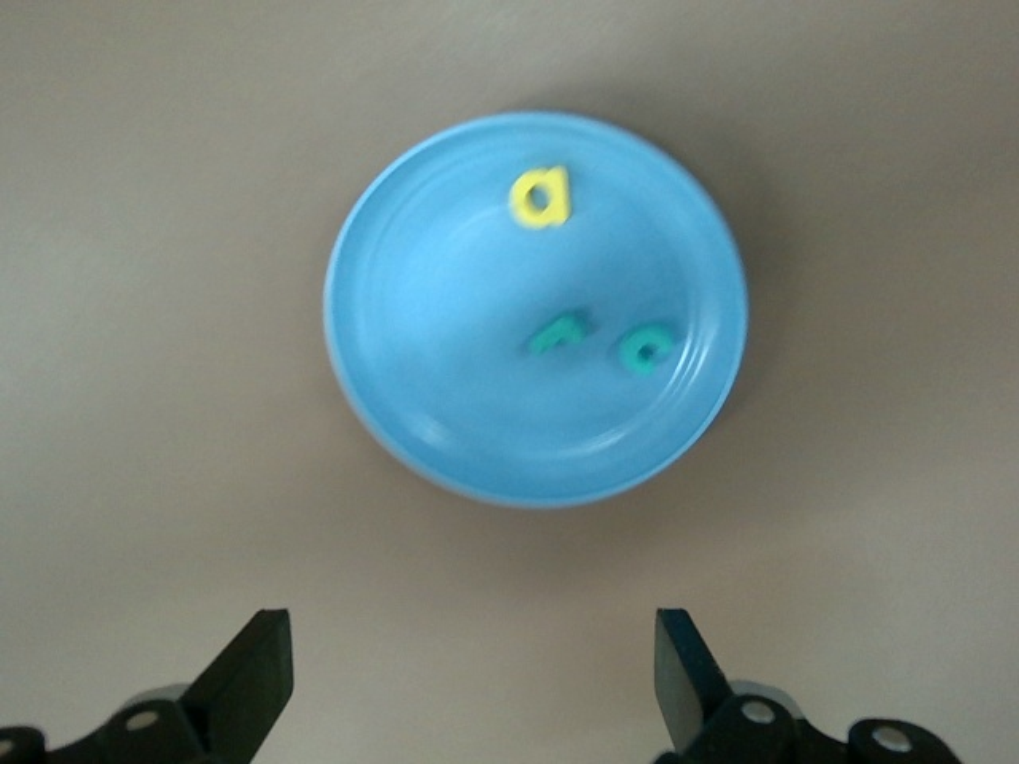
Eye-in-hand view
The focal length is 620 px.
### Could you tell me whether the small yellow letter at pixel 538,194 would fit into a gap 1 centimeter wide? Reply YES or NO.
NO

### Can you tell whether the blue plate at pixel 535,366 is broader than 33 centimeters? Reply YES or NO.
NO

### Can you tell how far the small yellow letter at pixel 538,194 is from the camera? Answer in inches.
10.9 inches

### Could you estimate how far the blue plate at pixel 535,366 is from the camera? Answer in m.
0.318 meters

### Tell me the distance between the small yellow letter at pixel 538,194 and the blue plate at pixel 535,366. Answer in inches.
3.4 inches

